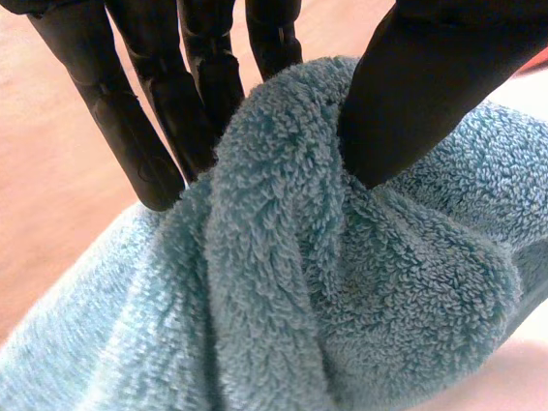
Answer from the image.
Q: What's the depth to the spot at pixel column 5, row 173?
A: Approx. 56.2 cm.
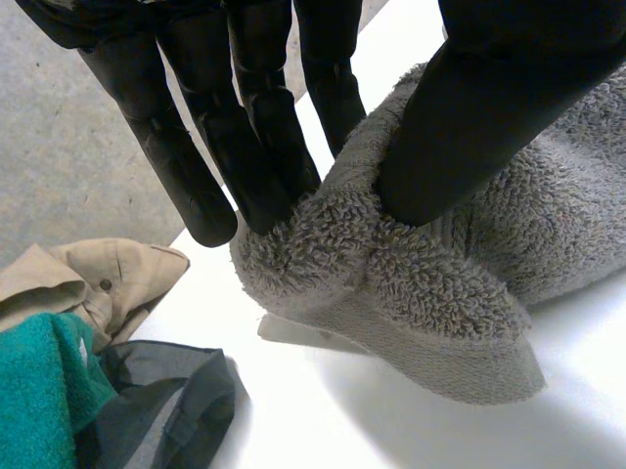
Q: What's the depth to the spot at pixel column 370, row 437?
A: Approx. 20.6 cm.
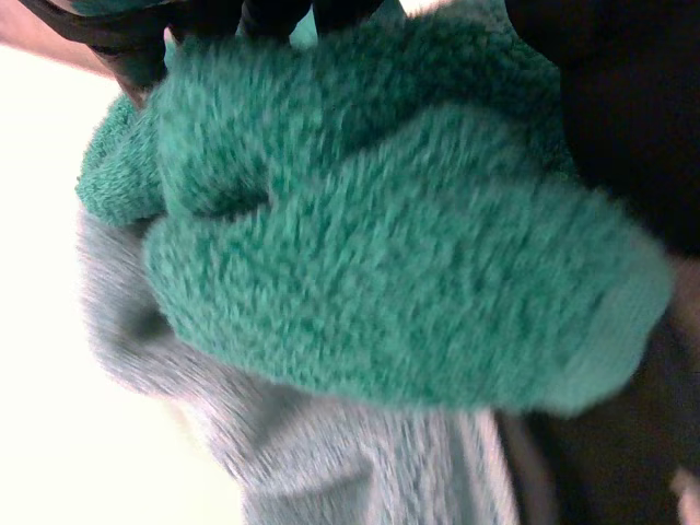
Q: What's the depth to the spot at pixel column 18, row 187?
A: Approx. 39.3 cm.
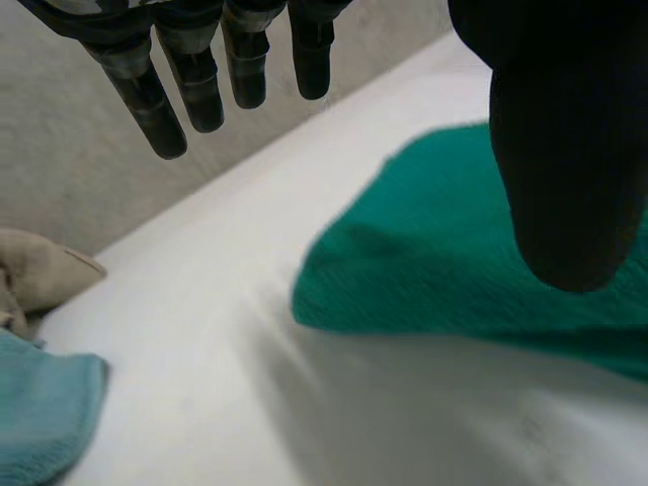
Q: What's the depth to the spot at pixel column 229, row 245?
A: Approx. 41.4 cm.
